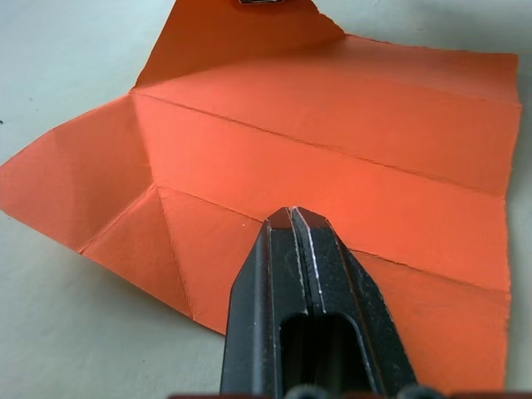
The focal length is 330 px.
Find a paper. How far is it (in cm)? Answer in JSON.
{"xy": [259, 110], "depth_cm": 13.4}
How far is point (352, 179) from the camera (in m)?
0.114
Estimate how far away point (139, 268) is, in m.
0.095
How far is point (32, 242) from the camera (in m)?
0.097
